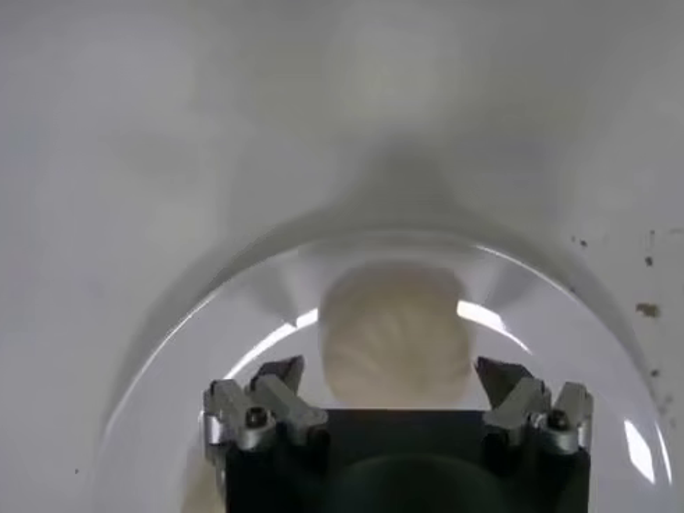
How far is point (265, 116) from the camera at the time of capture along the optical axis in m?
0.262

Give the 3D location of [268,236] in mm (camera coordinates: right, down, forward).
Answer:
(-41, -11, 261)

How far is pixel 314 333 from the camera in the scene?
25.0 centimetres

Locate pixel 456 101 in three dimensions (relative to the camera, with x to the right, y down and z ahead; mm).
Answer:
(67, -91, 264)

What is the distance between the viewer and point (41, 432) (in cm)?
25.6

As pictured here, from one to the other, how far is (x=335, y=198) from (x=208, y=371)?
115 millimetres

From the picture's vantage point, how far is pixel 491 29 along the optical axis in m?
0.265

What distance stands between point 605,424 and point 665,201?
0.139 meters

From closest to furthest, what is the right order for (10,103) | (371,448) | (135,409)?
(371,448) < (135,409) < (10,103)

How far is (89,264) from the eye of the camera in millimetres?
259

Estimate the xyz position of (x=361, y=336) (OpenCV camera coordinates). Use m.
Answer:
(0.011, 0.044, 0.250)

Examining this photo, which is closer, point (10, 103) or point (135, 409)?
point (135, 409)

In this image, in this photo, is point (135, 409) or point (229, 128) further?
point (229, 128)

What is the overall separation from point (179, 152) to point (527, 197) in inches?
7.95

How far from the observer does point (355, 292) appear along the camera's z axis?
0.815 ft

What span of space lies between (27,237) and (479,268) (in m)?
0.249

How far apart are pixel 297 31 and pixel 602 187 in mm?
202

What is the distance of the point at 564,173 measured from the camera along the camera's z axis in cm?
26.4

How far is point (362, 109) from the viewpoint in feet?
0.862

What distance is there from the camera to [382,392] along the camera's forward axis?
25.2cm

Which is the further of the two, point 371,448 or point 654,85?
point 654,85

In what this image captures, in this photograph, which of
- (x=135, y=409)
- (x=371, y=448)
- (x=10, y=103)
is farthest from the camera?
(x=10, y=103)

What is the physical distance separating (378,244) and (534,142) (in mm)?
115
